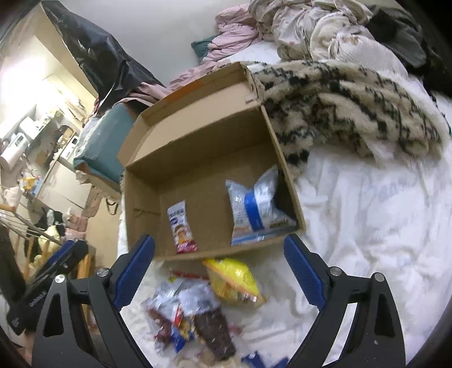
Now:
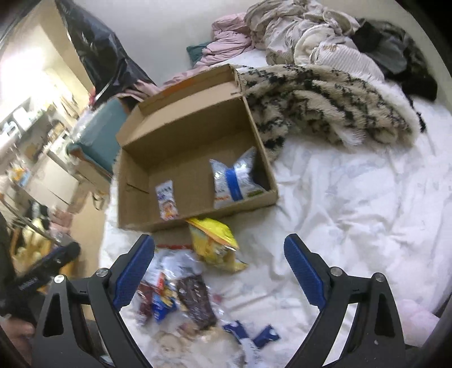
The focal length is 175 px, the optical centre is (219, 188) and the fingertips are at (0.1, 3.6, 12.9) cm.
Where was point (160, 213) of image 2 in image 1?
[174, 239]
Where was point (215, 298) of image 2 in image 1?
[234, 329]
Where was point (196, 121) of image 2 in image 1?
[207, 135]
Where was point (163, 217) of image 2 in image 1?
[177, 243]
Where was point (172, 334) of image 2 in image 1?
[190, 359]
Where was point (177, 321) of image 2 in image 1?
[195, 349]
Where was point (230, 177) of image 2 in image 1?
[249, 206]
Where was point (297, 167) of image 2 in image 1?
[324, 185]
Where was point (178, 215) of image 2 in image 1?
[193, 241]
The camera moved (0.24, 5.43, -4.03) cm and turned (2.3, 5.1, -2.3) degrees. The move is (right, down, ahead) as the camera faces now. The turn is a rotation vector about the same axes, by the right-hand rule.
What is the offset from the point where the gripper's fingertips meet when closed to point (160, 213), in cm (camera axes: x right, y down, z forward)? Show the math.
Match in image 1: (174, 239)
Lens distortion: small
Corrected for the turn = (174, 239) rotated by (-2.3, -5.1, 2.3) degrees = (154, 246)
Parallax in y = 246 - 213 = 33 px
Pixels from centre = 246 - 188 = 58 px
Depth = (focal length * move down - pixels from centre * move ahead) / parallax = (175 * 5.43 - 58 * (-4.03)) / 33 = (950.25 - (-233.74)) / 33 = 1183.99 / 33 = 35.9 cm
Right of the camera: about -12.5 cm
Down from the camera: about 5.4 cm
From the fingertips = (right, down, depth) - fingertips = (-12.5, 5.4, 35.9) - (0.1, 3.6, 12.9) = (-12.6, 1.8, 23.0) cm
Between the fingers? no
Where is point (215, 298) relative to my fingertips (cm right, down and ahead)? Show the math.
Match in image 1: (234, 329)
Lens distortion: too large to triangulate
Estimated depth: about 23.5 cm
Right of the camera: about -0.6 cm
Down from the camera: about 17.2 cm
From the fingertips = (right, down, depth) - fingertips = (-0.6, 17.2, 23.5) - (0.1, 3.6, 12.9) = (-0.7, 13.6, 10.6) cm
Between the fingers? no
